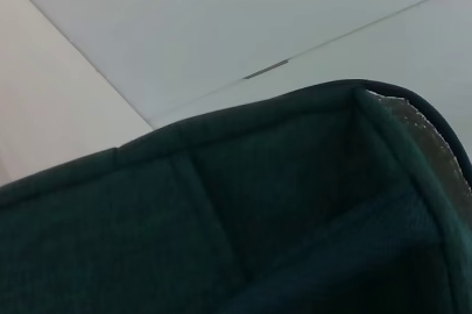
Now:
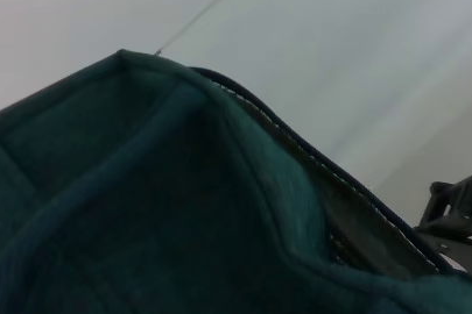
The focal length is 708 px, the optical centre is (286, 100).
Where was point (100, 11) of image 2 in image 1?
[247, 2]
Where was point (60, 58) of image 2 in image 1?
[193, 35]
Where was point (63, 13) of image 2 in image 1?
out of view
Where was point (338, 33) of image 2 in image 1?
[452, 100]
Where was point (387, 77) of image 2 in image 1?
out of view
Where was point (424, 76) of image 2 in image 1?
out of view
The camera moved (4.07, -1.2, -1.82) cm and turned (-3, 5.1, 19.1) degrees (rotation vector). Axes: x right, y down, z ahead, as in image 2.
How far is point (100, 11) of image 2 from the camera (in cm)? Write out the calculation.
Same point in image 1: (247, 2)
Lens distortion: small
Corrected for the turn = (247, 2) rotated by (3, -5.1, -19.1) degrees = (147, -8)
Shift in x = 147 - 100 = 47 px
Pixels from centre = 147 - 286 = -139 px
Depth = (focal length × move right - pixels from centre × move ahead) / shift = (708 × 4.07 - (-139) × (-1.82)) / 47 = (2881.56 - 252.98) / 47 = 2628.58 / 47 = 55.9 cm
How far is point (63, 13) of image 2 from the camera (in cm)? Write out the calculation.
Same point in image 1: out of view, so can't triangulate
Estimated depth ≈ 54.4 cm
